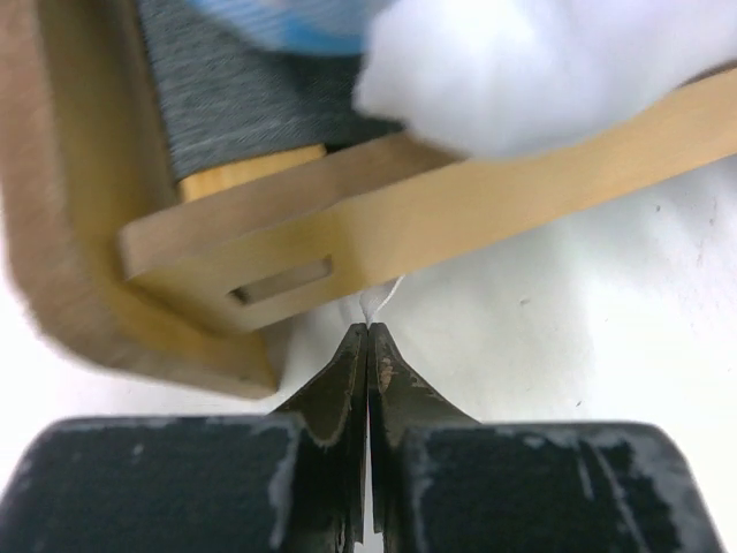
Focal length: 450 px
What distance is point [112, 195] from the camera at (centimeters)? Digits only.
7.9

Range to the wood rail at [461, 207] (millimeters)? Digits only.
94

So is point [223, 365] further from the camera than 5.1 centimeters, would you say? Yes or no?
yes

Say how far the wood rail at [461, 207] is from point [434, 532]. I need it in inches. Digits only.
2.9

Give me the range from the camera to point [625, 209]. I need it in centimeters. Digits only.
18.3

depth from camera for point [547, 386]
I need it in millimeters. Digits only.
160

